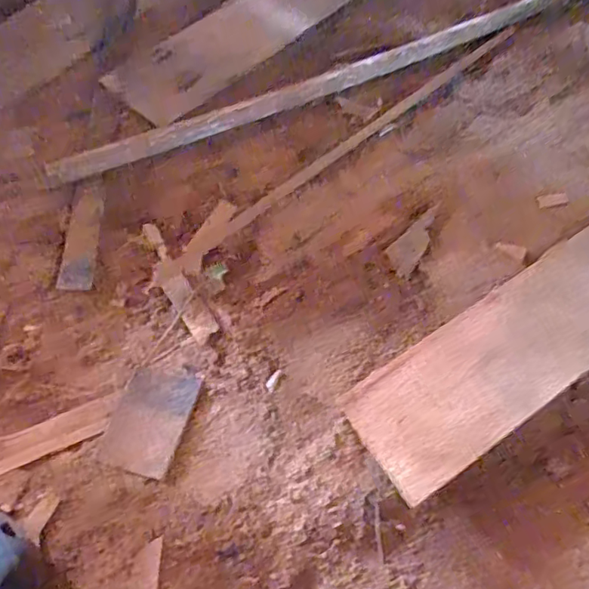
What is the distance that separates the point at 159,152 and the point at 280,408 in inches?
13.38

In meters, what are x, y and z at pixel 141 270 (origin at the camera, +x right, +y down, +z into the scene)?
(-0.173, -0.027, 0.602)

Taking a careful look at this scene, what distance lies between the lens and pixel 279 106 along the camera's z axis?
2.247 ft

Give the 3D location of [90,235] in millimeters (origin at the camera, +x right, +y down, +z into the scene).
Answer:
(-233, -68, 607)

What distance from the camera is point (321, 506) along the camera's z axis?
1.601 feet

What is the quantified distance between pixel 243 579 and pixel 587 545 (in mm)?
318

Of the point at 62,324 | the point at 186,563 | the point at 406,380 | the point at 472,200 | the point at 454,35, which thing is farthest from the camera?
the point at 454,35

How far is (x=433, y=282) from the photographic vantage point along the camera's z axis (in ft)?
1.912

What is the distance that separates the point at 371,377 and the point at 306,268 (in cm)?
14.5

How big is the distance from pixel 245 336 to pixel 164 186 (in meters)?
0.220

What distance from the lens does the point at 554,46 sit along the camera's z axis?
0.796 meters

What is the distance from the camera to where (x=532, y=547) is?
0.494m

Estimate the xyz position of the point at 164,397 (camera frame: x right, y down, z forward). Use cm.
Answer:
(-13.0, 10.2, 53.0)

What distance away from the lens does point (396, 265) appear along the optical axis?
0.593m

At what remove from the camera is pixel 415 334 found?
551 millimetres

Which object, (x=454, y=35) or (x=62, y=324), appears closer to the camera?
(x=62, y=324)

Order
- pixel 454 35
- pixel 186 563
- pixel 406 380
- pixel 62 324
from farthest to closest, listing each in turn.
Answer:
pixel 454 35 > pixel 62 324 > pixel 406 380 > pixel 186 563

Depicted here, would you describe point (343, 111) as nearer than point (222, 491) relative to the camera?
No

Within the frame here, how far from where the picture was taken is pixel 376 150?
26.35 inches

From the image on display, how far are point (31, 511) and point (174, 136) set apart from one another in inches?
16.85

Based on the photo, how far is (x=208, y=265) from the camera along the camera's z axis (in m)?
0.592

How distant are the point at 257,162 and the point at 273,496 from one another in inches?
15.07

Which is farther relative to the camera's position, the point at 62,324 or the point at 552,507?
the point at 62,324
